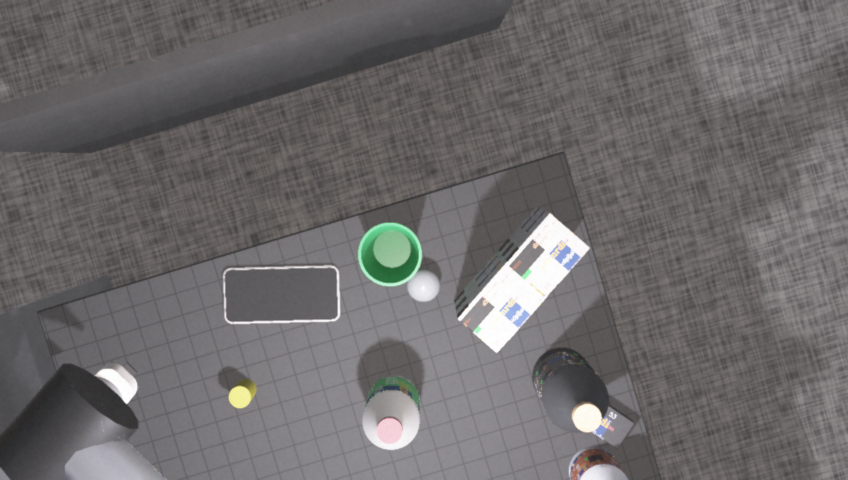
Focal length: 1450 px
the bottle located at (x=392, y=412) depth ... 5.6 feet
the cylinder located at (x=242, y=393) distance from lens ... 5.9 feet
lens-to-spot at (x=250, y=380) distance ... 6.1 feet
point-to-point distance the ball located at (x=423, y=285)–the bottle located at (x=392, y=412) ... 0.6 feet
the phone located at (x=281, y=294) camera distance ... 6.1 feet
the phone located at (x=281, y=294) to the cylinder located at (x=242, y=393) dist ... 0.5 feet
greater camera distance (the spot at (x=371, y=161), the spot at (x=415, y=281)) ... the spot at (x=371, y=161)
